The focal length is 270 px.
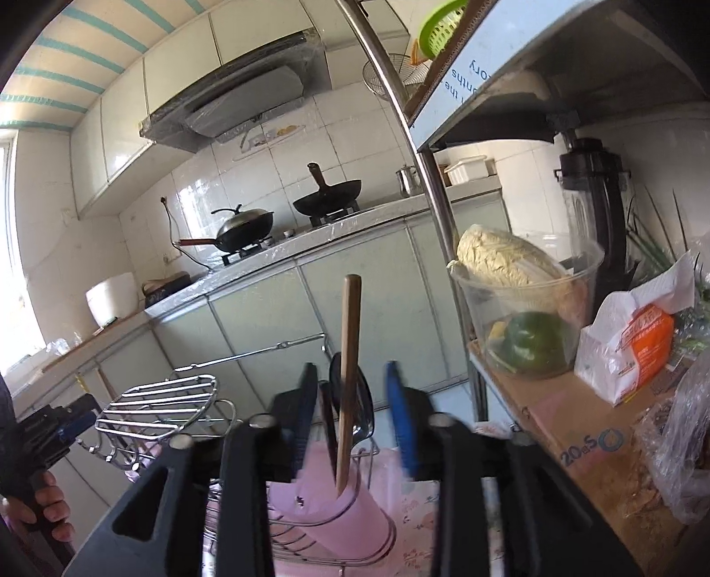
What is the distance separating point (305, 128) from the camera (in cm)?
124.0

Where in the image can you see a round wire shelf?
[163,399]

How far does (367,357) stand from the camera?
101.0 centimetres

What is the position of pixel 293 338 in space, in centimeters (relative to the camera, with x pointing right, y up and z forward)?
(-22.3, -13.5, 98.9)

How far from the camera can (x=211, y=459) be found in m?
0.07

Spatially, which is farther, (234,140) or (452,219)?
(234,140)

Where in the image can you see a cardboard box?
(577, 426)

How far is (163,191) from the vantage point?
1.31 metres

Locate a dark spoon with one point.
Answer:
(362,399)

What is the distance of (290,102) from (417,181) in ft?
2.75

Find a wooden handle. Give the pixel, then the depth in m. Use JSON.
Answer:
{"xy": [350, 355], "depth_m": 0.108}

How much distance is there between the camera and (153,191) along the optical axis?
1308 millimetres

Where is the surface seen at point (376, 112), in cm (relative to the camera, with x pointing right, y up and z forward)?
(12.3, 101.5, 120.4)

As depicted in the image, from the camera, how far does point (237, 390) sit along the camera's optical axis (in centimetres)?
107.1

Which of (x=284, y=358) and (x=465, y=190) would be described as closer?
(x=465, y=190)

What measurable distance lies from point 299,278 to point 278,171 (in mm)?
768

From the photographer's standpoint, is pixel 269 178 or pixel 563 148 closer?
pixel 563 148

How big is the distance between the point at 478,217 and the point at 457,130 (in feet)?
1.87

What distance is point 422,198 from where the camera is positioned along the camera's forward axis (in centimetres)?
82.7

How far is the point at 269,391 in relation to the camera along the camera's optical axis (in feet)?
3.50

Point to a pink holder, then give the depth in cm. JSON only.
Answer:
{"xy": [337, 510], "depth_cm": 12.2}

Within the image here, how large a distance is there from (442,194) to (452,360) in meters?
0.77
